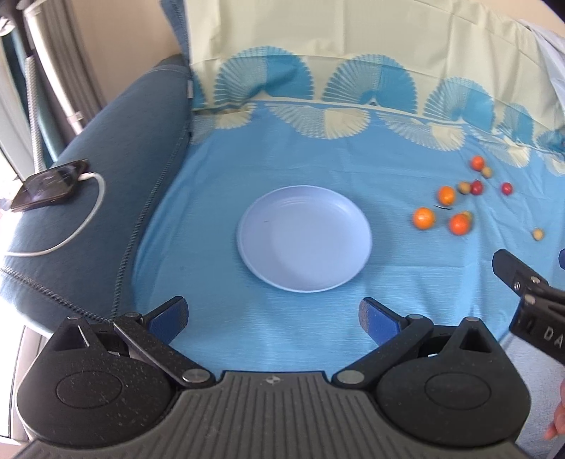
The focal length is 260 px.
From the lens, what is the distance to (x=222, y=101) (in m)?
0.606

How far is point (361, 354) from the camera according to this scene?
0.294 m

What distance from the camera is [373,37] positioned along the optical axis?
49.0 centimetres

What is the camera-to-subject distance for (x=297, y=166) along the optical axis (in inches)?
19.90

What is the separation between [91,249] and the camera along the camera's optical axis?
0.909ft

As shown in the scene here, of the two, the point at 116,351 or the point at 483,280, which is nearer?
the point at 116,351

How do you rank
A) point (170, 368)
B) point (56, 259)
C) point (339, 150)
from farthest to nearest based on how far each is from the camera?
point (339, 150)
point (56, 259)
point (170, 368)

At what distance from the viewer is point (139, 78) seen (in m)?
0.545

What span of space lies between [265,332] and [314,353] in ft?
0.224

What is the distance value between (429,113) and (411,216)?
414 millimetres

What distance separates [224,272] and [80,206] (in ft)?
0.741

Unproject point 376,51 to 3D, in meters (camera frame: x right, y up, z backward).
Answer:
(0.259, 0.475, -0.514)

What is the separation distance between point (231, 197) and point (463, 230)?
1.380 ft

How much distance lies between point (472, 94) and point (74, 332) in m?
0.916

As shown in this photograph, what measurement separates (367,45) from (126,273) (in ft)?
2.377

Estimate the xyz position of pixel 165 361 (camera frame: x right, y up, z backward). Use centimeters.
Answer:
(-3.2, -3.6, -6.6)

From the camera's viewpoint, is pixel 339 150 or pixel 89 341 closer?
pixel 89 341

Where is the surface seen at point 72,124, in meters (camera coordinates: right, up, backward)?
(-0.632, 0.350, -0.580)

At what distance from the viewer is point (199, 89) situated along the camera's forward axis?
580 millimetres

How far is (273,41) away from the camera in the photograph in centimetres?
51.5

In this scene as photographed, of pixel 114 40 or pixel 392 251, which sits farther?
pixel 114 40

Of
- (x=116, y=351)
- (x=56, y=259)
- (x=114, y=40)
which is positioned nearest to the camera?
(x=116, y=351)

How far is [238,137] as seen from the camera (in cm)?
55.8
